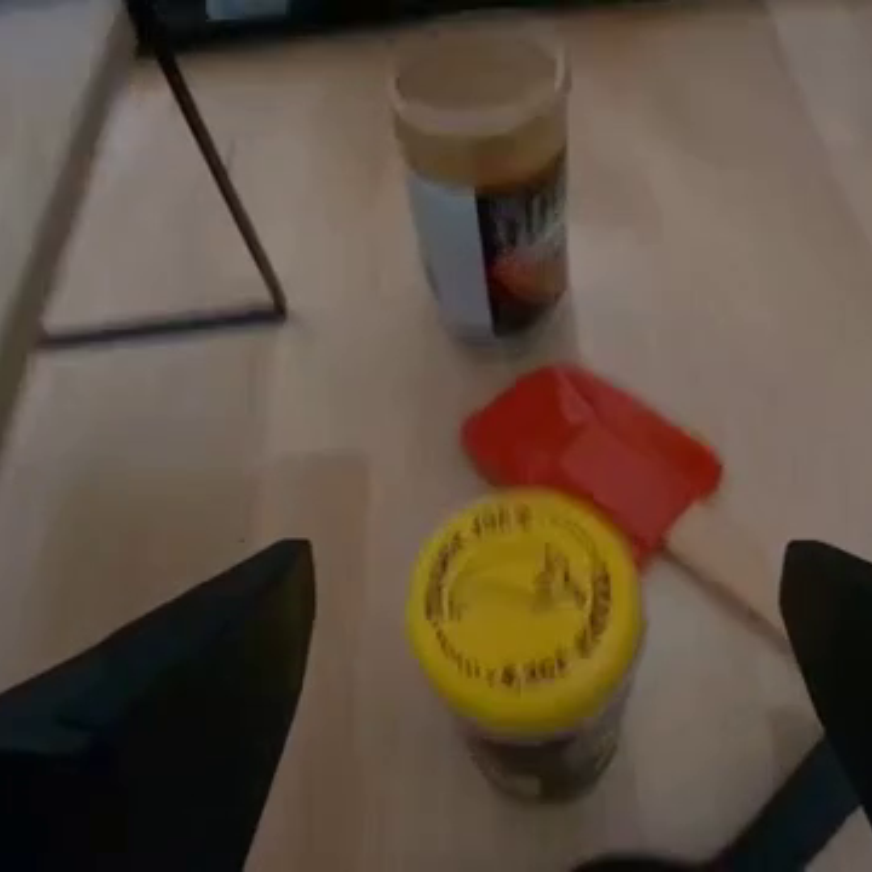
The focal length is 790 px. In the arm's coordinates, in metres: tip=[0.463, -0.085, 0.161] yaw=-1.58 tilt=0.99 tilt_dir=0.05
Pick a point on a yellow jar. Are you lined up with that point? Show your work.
Yellow jar: pixel (524, 616)
Where the gripper would land if lowered straight down: (558, 689)
Offset right in the image ≈ -0.006 m
Offset up in the image ≈ 0.013 m
Image right, in the arm's axes = (cos(yaw), sin(yaw)) = (cos(-1.58), sin(-1.58)) = (-0.009, -1.000)
Image up, in the arm's axes = (-sin(yaw), cos(yaw)) = (1.000, -0.009)
Move = offset right · image right + offset up · image up = -0.006 · (-0.009, -1.000) + 0.013 · (1.000, -0.009) = (0.013, 0.006) m
Goal = tip + move = (0.463, -0.085) + (0.013, 0.006) = (0.476, -0.079) m
Distance to move = √(0.013² + 0.006²) = 0.014 m
Lined up (within 0.02 m)? 0.014 < 0.02, so yes
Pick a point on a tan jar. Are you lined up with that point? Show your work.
Tan jar: pixel (483, 178)
Where the gripper would land if lowered straight down: (558, 689)
Offset right in the image ≈ -0.016 m
Offset up in the image ≈ 0.168 m
Image right, in the arm's axes = (cos(yaw), sin(yaw)) = (cos(-1.58), sin(-1.58)) = (-0.009, -1.000)
Image up, in the arm's axes = (-sin(yaw), cos(yaw)) = (1.000, -0.009)
Move = offset right · image right + offset up · image up = -0.016 · (-0.009, -1.000) + 0.168 · (1.000, -0.009) = (0.168, 0.014) m
Goal = tip + move = (0.463, -0.085) + (0.168, 0.014) = (0.631, -0.071) m
Distance to move = √(0.168² + 0.014²) = 0.169 m
Lined up (within 0.02 m)? 0.169 ≥ 0.02, so no
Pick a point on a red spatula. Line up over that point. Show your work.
Red spatula: pixel (594, 449)
Where the gripper would land if lowered straight down: (558, 689)
Offset right in the image ≈ 0.018 m
Offset up in the image ≈ 0.121 m
Image right, in the arm's axes = (cos(yaw), sin(yaw)) = (cos(-1.58), sin(-1.58)) = (-0.009, -1.000)
Image up, in the arm's axes = (-sin(yaw), cos(yaw)) = (1.000, -0.009)
Move = offset right · image right + offset up · image up = 0.018 · (-0.009, -1.000) + 0.121 · (1.000, -0.009) = (0.121, -0.019) m
Goal = tip + move = (0.463, -0.085) + (0.121, -0.019) = (0.584, -0.104) m
Distance to move = √(0.121² + (-0.019)²) = 0.122 m
Lined up to begin with (within 0.02 m)? 0.122 ≥ 0.02, so no
